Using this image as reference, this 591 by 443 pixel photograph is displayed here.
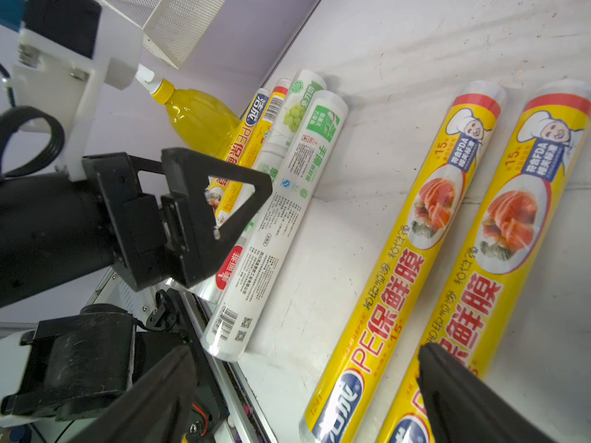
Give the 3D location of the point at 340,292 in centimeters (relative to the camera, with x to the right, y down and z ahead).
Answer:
(4.6, 6.7, 25.2)

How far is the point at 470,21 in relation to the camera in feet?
0.878

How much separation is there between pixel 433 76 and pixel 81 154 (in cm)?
32.4

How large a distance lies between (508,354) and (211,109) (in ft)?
1.398

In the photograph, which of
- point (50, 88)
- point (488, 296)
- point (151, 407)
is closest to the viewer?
point (151, 407)

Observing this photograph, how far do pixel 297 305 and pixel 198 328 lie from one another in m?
0.158

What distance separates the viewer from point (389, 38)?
327 millimetres

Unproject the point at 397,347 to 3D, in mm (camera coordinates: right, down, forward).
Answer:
(87, 100, 210)

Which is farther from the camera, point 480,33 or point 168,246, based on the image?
point 480,33

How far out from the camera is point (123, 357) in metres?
0.247

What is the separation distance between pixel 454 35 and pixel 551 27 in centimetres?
8.4

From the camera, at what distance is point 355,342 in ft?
0.631

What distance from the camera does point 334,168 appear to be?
0.309 m

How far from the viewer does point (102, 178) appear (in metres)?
0.130

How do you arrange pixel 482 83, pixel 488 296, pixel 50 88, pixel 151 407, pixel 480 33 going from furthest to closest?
pixel 480 33 → pixel 482 83 → pixel 488 296 → pixel 50 88 → pixel 151 407

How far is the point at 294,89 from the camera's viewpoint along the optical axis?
333 mm

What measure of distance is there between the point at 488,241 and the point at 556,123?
0.092 meters

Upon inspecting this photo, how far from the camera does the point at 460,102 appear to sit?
209 mm

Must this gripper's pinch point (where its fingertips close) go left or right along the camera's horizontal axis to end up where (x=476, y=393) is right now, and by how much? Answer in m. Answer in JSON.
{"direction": "right", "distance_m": 0.045}

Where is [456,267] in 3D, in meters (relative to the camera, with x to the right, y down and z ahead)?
(0.119, 0.032, 0.179)

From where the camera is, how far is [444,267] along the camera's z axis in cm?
20.9

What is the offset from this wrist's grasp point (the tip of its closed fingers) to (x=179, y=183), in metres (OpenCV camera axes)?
(-0.068, -0.069, 0.044)

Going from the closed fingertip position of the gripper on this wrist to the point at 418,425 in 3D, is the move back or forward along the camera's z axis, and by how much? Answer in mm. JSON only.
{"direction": "forward", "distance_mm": 59}

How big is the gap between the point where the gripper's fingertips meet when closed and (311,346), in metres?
0.170

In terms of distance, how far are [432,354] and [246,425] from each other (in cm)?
25.4

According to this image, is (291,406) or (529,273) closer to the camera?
(529,273)

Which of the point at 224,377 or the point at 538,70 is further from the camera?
the point at 224,377
